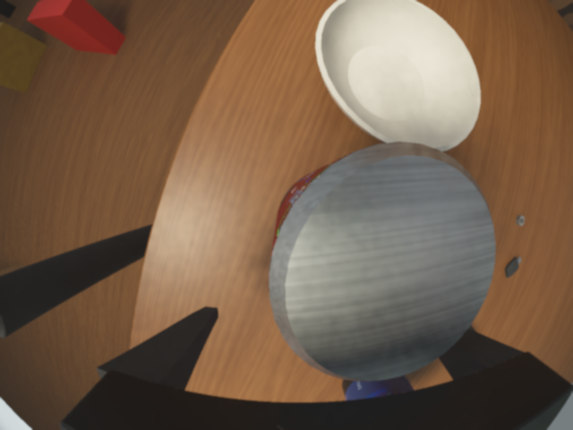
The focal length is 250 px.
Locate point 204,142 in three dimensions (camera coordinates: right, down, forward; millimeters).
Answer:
(-56, -49, 159)

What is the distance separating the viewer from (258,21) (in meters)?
0.148

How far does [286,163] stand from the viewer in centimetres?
16.2

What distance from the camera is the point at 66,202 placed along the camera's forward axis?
2.874 ft

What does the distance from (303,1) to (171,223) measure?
20.2 cm

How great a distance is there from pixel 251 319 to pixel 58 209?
4.358ft

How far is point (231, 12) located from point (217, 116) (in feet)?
3.437

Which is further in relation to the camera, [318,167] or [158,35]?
[158,35]

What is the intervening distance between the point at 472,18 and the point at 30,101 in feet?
6.235

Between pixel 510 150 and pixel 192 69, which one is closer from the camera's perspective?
pixel 510 150

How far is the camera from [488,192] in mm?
167

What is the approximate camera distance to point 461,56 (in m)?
0.121

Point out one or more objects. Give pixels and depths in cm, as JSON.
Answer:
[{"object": "plug", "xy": [512, 266], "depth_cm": 17.0}, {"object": "bowl", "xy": [398, 72], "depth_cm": 15.1}, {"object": "nut", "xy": [519, 220], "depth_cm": 16.6}, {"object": "can", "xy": [380, 261], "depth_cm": 5.6}]

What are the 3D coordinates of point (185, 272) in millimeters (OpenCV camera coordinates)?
(-74, 42, 168)

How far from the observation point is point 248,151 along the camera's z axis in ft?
0.525

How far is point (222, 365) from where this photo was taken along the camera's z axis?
7.02 inches

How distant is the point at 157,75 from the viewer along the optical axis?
2.720ft
